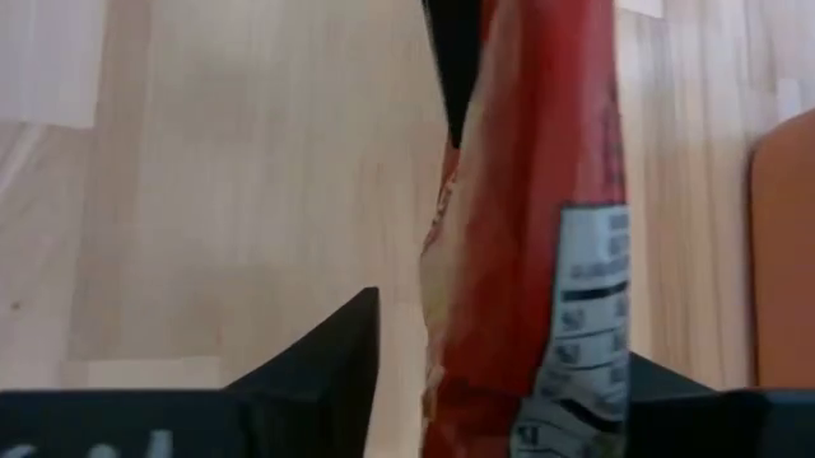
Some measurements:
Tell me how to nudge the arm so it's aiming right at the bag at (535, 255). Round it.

Right: 1 centimetre, then up: 3 centimetres

